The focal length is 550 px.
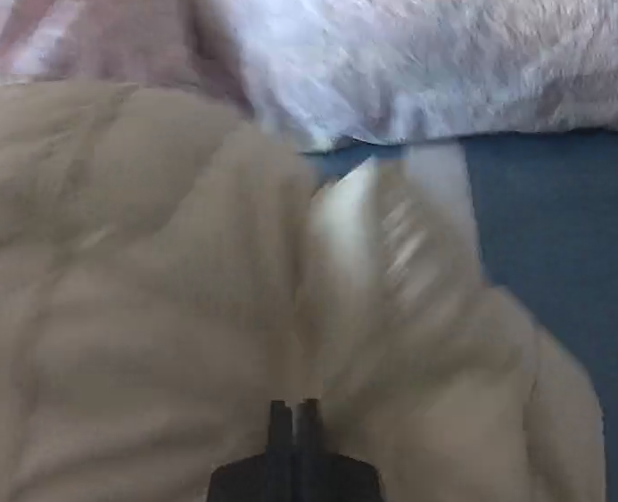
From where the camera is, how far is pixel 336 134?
0.958 feet

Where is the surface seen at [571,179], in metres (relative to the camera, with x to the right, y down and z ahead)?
(0.126, -0.036, 0.241)

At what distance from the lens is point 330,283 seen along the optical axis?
14.4 centimetres

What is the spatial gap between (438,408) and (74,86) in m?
0.16

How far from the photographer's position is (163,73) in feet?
0.92

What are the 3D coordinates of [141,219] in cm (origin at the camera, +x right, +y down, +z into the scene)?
(-4.6, -0.9, 14.6)

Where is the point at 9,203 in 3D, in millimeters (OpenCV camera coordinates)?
(-84, -14, 138)

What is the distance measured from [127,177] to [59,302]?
4.4 centimetres

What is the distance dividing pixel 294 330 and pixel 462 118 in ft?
0.54

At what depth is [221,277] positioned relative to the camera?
0.14m

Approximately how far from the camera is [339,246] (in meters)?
0.15

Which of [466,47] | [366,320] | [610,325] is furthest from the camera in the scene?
[466,47]

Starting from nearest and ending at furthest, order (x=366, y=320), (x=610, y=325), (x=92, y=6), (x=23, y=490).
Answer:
(x=23, y=490)
(x=366, y=320)
(x=610, y=325)
(x=92, y=6)

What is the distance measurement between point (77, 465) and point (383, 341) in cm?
7.6

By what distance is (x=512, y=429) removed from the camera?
0.366ft

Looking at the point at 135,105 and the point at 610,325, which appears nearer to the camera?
the point at 135,105

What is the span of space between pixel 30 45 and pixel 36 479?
0.26 m

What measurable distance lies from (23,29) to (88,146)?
0.594 ft

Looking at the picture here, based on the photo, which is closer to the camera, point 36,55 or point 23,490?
point 23,490

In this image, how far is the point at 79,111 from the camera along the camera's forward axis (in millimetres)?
164

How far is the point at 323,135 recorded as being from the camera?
295 millimetres

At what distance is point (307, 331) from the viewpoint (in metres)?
0.14

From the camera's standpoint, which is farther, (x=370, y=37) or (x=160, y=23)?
(x=160, y=23)
